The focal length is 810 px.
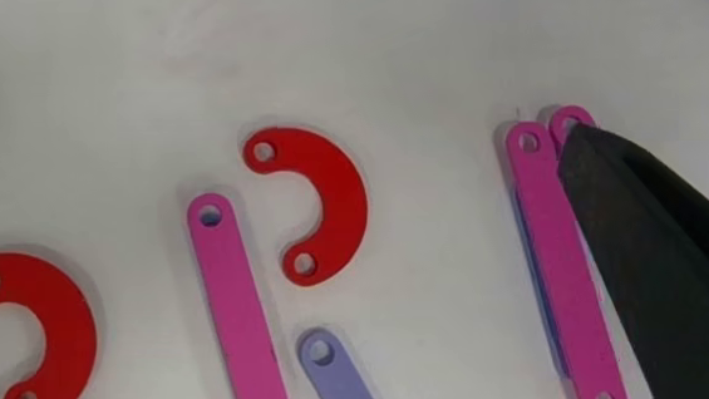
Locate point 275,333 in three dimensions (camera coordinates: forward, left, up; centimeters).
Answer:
(33.8, 3.4, -5.5)

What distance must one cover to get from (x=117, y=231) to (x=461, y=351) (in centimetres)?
15.3

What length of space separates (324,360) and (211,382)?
4.8 cm

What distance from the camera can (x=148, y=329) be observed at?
324mm

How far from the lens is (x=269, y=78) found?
0.356 meters

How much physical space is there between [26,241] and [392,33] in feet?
0.610

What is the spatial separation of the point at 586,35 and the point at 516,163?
0.078 meters

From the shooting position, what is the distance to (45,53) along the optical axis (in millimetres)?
331

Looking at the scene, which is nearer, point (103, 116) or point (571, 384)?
point (103, 116)

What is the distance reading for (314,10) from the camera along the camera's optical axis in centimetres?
36.7

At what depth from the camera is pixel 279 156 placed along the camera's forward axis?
34.8 cm

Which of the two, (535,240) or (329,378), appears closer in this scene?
(329,378)

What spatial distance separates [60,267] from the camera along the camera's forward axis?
0.318 metres

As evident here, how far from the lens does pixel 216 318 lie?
0.326m

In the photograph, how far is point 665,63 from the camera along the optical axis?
16.06 inches

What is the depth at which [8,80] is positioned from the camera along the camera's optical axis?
0.325 meters

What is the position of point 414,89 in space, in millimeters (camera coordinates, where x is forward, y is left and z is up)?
(373, -25, 49)

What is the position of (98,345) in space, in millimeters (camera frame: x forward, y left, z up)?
(317, 104, -60)

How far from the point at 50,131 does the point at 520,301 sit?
214mm

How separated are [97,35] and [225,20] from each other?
0.057 meters
